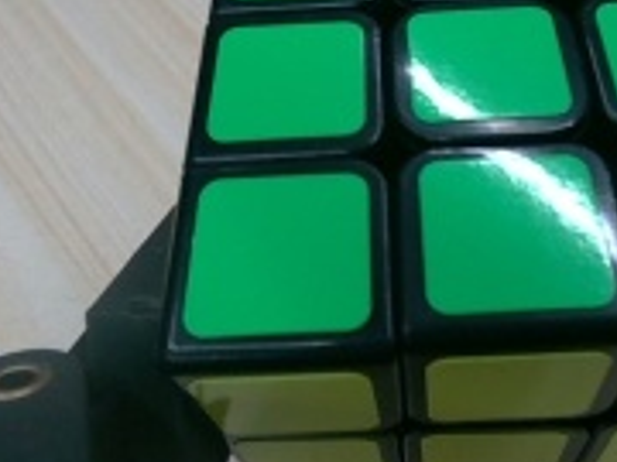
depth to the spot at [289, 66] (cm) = 7
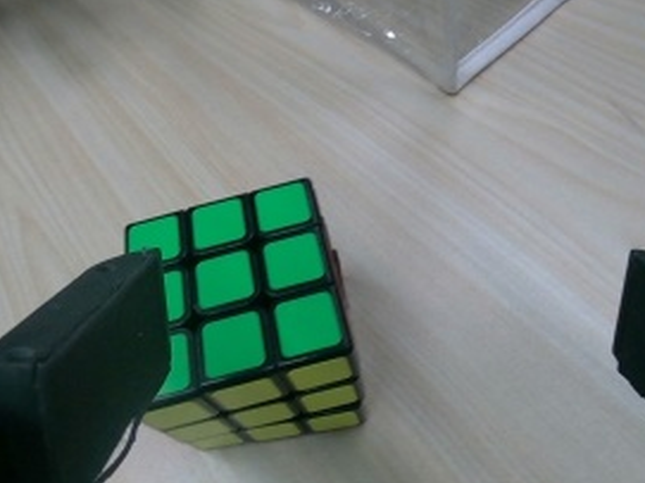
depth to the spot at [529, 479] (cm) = 15
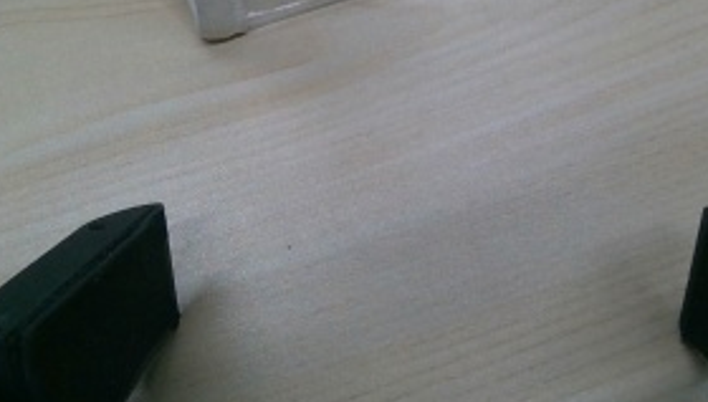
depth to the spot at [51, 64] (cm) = 13
